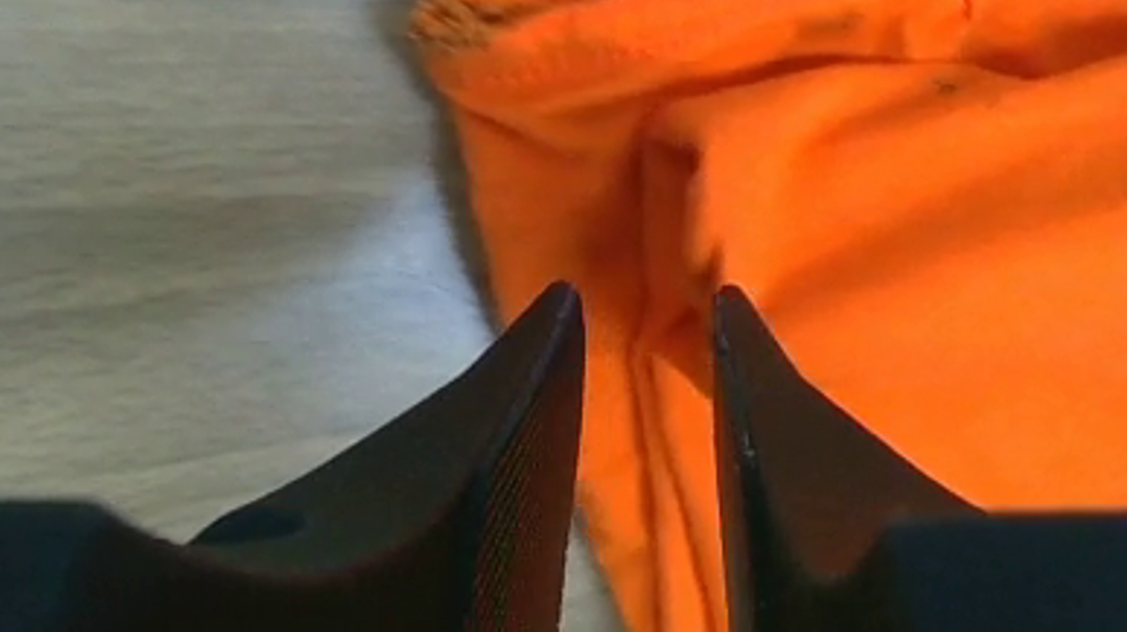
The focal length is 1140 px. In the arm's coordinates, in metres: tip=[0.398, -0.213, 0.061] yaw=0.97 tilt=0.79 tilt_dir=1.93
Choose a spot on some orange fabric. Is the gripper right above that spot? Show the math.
Orange fabric: at (1061, 126)
Going straight down, the gripper lands at: (531, 236)
Offset right in the image ≈ 0.087 m
Offset up in the image ≈ 0.013 m
Image right, in the arm's axes = (cos(yaw), sin(yaw)) = (cos(0.97), sin(0.97)) = (0.565, 0.825)
Image up, in the arm's axes = (-sin(yaw), cos(yaw)) = (-0.825, 0.565)
Move = offset right × image right + offset up × image up = 0.087 × (0.565, 0.825) + 0.013 × (-0.825, 0.565) = (0.038, 0.079) m
Goal = tip + move = (0.398, -0.213) + (0.038, 0.079) = (0.436, -0.134) m
Distance to move = √(0.038² + 0.079²) = 0.088 m
Lined up (within 0.02 m)? 0.088 ≥ 0.02, so no
